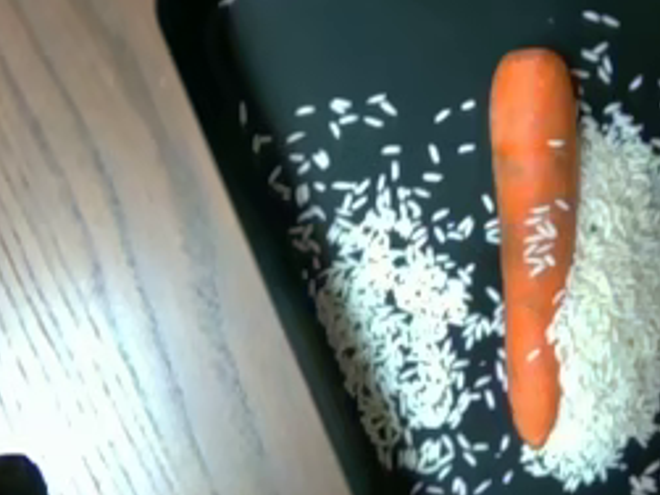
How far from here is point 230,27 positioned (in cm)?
30.3

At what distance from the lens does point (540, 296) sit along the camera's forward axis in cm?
28.3

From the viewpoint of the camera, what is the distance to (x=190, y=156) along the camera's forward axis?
12.10 inches

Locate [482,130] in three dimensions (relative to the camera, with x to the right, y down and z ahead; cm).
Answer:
(5.5, -4.2, 30.2)

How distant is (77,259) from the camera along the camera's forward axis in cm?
30.9

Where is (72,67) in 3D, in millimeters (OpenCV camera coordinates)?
(-88, -63, 308)

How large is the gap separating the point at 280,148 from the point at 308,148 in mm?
10

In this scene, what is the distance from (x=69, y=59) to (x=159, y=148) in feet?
0.143

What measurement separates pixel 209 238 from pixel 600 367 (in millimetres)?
144

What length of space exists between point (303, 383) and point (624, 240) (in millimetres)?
124

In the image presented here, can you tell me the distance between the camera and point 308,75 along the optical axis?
303 mm

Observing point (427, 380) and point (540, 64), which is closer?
point (540, 64)

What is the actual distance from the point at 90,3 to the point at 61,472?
161mm

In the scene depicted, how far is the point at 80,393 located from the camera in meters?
0.310

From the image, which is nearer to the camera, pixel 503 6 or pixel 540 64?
pixel 540 64

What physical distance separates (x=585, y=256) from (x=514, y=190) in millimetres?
35

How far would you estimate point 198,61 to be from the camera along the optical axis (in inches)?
11.79

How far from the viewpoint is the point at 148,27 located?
0.307m

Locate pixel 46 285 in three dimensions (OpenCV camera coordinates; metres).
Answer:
(-0.095, 0.012, 0.309)

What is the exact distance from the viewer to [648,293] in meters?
0.293
